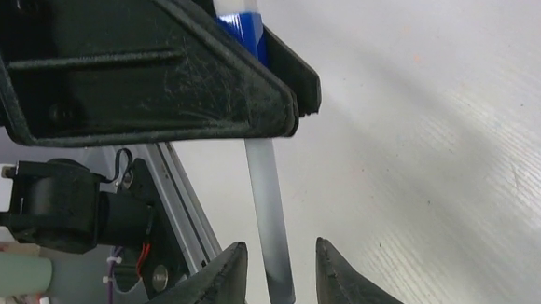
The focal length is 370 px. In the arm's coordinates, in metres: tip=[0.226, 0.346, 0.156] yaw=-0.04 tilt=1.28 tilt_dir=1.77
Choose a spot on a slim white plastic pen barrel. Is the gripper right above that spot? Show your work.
Slim white plastic pen barrel: pixel (234, 2)
Where the gripper would land: (409, 276)
Offset right in the image: about 0.037 m, after correcting for the viewing angle (in raw pixels, the point is left of the landing spot)
Offset up in the image: about 0.053 m
Image right, in the arm's axes = (cos(yaw), sin(yaw)) = (cos(-0.04), sin(-0.04)) = (0.999, -0.040)
Image up, in the arm's axes = (-sin(yaw), cos(yaw)) = (0.040, 0.999)
Move = offset right * image right + offset up * image up = 0.037 * (0.999, -0.040) + 0.053 * (0.040, 0.999) = (0.039, 0.051) m
Goal = tip + move = (0.226, 0.346) + (0.039, 0.051) = (0.265, 0.397) m
Length of the move = sqrt(0.039^2 + 0.051^2) = 0.064 m
Lined up (within 0.02 m)? 0.064 >= 0.02, so no
